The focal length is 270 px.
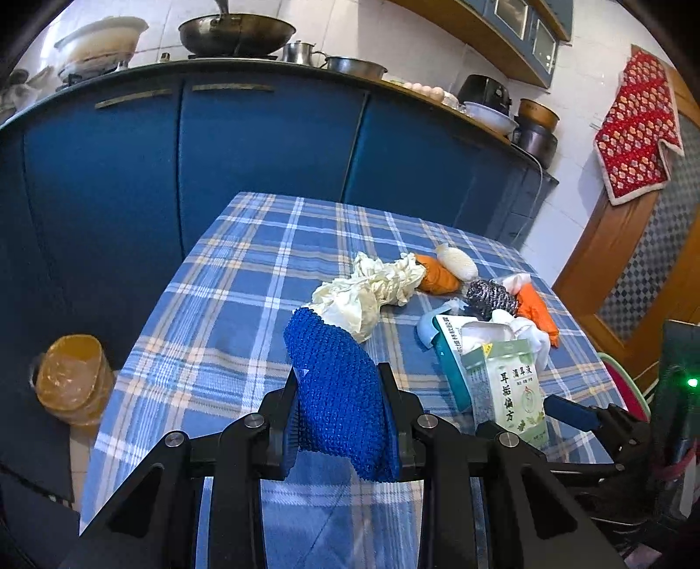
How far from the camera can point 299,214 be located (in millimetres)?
381

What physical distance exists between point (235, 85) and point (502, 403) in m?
0.569

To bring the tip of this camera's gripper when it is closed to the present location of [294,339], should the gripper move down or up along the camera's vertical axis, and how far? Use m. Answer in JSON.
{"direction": "up", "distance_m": 0.018}

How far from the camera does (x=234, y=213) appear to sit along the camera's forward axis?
34.6 cm

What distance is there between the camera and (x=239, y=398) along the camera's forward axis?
0.156 meters

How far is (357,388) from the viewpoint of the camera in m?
0.092

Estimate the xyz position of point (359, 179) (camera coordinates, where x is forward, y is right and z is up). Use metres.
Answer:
(0.608, 0.039, 0.291)

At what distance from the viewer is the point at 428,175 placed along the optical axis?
2.264 ft

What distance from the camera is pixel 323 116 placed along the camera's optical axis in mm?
465

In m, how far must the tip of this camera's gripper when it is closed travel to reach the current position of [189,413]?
0.103

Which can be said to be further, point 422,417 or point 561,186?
point 561,186

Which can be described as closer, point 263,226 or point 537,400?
point 537,400

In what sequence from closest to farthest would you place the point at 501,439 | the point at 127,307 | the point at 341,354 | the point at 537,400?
the point at 501,439
the point at 341,354
the point at 537,400
the point at 127,307

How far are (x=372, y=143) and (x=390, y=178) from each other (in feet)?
0.386

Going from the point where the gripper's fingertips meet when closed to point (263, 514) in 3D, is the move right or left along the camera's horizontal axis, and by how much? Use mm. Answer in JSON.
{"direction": "left", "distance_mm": 42}

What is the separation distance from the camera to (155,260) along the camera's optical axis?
19.23 inches

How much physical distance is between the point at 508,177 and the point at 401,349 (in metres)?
1.025

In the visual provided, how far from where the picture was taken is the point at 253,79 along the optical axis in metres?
0.351

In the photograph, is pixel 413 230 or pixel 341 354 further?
pixel 413 230

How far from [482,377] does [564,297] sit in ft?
4.683

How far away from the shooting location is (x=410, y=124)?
1.812 feet

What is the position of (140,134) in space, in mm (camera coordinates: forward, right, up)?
(312, -365, 296)

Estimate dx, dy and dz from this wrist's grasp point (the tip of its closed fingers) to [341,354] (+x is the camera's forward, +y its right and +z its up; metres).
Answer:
(-0.027, -0.001, 0.013)

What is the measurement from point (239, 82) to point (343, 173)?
320 mm

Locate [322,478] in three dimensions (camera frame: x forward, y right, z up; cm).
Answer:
(12.8, -1.2, -10.1)

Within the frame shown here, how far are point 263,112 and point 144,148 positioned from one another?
23.7cm

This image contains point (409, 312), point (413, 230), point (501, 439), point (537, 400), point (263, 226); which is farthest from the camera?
point (413, 230)
